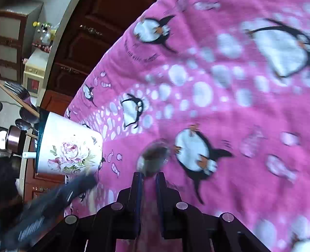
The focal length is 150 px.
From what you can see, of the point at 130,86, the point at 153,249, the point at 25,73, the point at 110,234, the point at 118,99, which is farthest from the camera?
the point at 25,73

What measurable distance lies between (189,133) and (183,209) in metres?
0.066

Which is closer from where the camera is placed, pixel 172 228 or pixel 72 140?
pixel 172 228

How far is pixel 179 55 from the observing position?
0.444ft

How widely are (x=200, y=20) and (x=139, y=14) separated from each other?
2.387 feet

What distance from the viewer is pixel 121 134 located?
0.208 m

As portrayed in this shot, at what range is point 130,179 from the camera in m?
0.165

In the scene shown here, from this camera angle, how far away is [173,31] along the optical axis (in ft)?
0.418

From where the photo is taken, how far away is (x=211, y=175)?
0.318ft

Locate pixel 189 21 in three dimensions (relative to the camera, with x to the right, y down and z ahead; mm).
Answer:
(34, -99, 112)

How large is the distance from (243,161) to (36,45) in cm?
159.5

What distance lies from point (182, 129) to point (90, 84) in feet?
0.686

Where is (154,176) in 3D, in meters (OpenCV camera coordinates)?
(0.000, 0.048, 0.139)

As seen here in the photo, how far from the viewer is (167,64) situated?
149mm

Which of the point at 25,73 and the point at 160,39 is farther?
the point at 25,73

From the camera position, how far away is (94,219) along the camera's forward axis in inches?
2.63

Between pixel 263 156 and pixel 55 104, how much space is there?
4.712 feet

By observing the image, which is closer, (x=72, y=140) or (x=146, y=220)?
(x=146, y=220)

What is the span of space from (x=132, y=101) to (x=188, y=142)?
110mm

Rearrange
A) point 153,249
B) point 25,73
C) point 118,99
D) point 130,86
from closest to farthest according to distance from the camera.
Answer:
point 153,249, point 130,86, point 118,99, point 25,73

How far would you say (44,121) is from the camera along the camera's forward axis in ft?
0.618

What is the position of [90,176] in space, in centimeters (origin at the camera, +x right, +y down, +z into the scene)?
(-7.4, 5.7, 15.3)

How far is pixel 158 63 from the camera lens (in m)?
0.155
